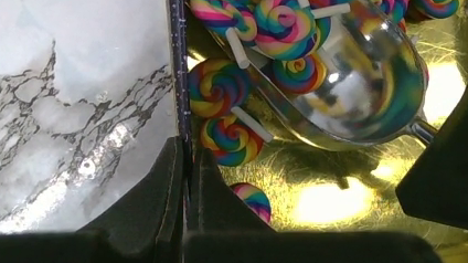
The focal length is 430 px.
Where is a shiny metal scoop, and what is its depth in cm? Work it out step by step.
Pixel: (365, 104)
Edges: (295, 135), (405, 36)
Size in the image = √((405 - 295)² + (135 - 36)²) = 148 px
Real size ≈ 5.6 cm
Distance = focal length × real size / size in the image = 430 × 5.6 / 148 = 16.3 cm
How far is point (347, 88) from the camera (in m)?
0.169
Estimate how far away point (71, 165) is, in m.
0.186
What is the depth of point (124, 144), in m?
0.189
